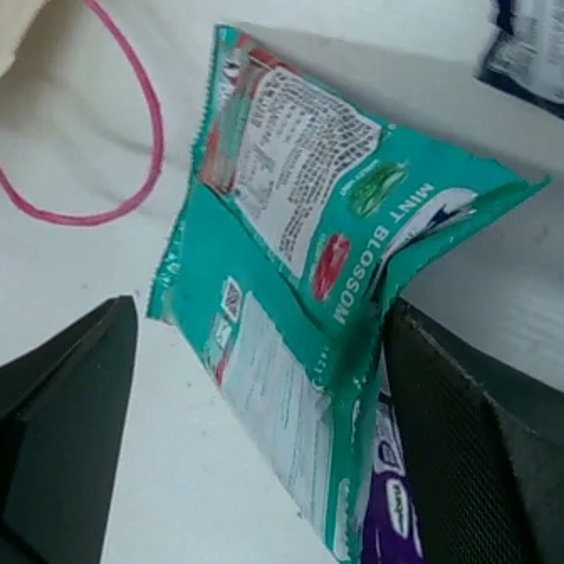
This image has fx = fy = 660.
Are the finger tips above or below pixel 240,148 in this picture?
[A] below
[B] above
A
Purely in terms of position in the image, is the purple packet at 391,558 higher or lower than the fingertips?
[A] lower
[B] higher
A
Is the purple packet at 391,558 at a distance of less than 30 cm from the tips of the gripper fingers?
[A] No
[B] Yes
B
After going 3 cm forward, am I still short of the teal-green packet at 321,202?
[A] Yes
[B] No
A
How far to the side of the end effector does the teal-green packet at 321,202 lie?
Right: 1.9 cm
